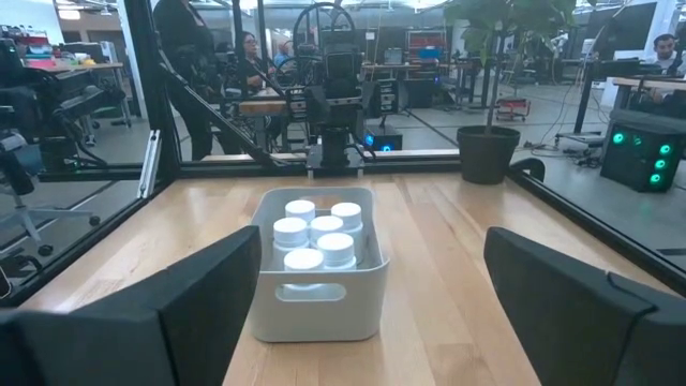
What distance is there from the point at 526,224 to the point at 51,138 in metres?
0.91

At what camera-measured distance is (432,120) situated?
4.45 m

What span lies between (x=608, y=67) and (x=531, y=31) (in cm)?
405.5

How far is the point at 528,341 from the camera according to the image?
87 mm

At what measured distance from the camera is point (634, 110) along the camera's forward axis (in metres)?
3.29

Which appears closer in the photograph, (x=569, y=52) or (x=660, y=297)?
(x=660, y=297)

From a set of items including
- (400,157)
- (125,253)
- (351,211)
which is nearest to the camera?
(351,211)

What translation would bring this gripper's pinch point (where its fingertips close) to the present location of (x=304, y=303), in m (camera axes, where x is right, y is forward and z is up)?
(-0.043, 0.190, -0.078)

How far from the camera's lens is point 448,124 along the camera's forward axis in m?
4.27

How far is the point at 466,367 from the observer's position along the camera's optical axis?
0.958 ft

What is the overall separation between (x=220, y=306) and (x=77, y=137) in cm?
87.5

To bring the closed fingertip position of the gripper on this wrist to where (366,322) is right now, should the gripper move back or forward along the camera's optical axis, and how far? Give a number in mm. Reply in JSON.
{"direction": "forward", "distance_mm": 201}

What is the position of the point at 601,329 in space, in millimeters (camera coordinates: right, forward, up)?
(48, 64, -26)

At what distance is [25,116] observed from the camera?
2.087ft

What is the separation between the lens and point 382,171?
2.546 feet

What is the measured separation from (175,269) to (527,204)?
63.4 centimetres

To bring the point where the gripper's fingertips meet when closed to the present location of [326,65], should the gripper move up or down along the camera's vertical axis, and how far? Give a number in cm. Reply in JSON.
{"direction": "up", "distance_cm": 22.9}

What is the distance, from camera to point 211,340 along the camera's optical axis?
0.255 ft

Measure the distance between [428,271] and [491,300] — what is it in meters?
0.08

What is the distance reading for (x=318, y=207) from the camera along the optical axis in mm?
475

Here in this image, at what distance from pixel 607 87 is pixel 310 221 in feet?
14.51

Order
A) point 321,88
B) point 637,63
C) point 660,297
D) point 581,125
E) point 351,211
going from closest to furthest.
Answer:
point 660,297
point 351,211
point 321,88
point 637,63
point 581,125

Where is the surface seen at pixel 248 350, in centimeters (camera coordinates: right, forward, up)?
(-8.5, 31.3, -14.3)

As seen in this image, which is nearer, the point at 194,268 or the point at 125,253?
the point at 194,268

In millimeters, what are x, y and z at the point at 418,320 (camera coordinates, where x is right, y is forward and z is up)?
(76, 346, -128)

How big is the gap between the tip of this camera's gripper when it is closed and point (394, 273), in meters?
0.32

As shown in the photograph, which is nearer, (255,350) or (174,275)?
(174,275)
